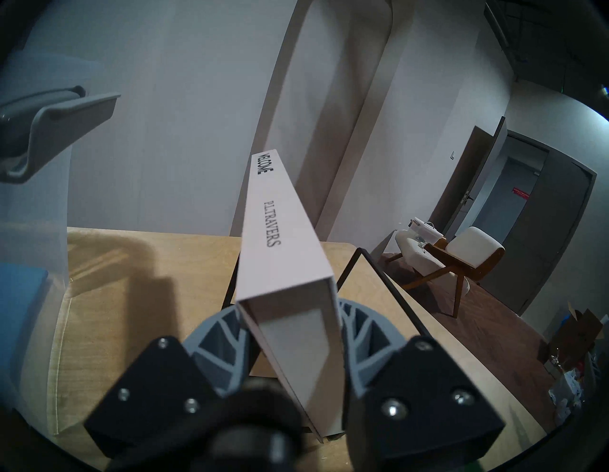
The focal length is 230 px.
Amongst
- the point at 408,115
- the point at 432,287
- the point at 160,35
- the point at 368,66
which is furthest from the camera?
the point at 432,287

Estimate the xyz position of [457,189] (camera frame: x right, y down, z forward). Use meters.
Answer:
(2.132, -0.606, 2.932)

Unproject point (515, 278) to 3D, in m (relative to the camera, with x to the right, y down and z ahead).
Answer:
(2.834, 0.581, 2.590)

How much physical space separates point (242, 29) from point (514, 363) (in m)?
3.011

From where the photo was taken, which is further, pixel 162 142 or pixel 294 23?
pixel 294 23

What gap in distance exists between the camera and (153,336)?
0.218 m

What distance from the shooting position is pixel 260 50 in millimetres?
962

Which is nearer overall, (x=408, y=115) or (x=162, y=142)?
(x=162, y=142)

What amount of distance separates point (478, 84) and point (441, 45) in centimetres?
122.7

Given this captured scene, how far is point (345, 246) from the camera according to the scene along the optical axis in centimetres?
58.0

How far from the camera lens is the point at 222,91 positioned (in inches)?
38.89

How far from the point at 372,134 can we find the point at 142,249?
5.150 ft

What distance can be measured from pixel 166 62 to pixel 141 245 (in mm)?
931

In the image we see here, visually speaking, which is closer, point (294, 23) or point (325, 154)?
point (294, 23)

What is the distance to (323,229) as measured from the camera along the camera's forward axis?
1.886 metres

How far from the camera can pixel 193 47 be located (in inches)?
32.76

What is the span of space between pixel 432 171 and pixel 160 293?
2848 mm

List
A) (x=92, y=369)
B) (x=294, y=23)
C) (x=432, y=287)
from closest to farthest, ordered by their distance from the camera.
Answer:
1. (x=92, y=369)
2. (x=294, y=23)
3. (x=432, y=287)

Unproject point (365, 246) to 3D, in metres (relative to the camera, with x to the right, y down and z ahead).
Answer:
(0.612, 0.108, 2.149)

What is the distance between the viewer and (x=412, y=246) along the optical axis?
6.523ft

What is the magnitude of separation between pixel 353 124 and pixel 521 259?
2883 mm

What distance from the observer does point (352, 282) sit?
44.3 centimetres

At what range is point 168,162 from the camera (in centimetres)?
104.0
